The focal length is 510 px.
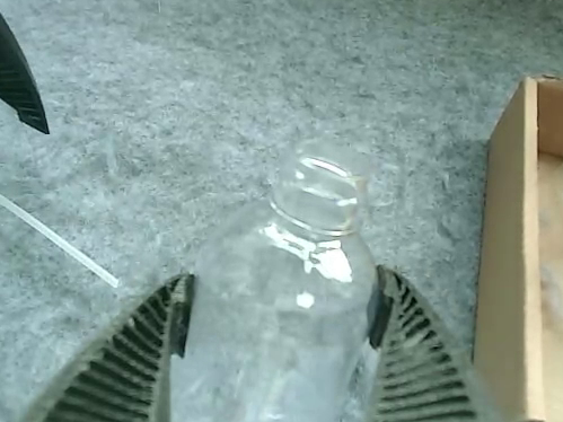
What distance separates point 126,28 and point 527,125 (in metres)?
0.208

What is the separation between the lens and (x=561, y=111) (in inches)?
9.21

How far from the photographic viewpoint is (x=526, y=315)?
163 millimetres

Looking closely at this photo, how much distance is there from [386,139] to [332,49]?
0.227 feet

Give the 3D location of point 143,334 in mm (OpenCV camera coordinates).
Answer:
(-27, 24, 99)

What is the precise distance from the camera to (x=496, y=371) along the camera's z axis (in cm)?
17.2

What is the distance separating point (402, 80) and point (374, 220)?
0.095 meters

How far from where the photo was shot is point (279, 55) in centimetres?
27.8

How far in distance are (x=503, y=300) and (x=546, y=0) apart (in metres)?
0.249

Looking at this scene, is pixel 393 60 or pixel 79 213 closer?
pixel 79 213

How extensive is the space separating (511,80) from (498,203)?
107mm

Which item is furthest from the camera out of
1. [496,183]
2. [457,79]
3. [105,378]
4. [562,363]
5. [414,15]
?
[414,15]

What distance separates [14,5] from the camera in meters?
0.276

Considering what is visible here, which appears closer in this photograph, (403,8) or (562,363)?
(562,363)

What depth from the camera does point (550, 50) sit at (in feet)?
1.004

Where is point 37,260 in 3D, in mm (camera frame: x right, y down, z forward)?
(-95, 19, 198)

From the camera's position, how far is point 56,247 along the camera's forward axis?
0.202m

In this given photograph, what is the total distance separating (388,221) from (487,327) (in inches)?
2.33

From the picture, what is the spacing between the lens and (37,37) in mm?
264

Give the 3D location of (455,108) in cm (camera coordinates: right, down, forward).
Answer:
(9.2, -5.4, 27.0)

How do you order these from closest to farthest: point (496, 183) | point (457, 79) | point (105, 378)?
point (105, 378) → point (496, 183) → point (457, 79)

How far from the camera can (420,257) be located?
0.218m

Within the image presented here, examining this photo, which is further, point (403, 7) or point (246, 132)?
point (403, 7)
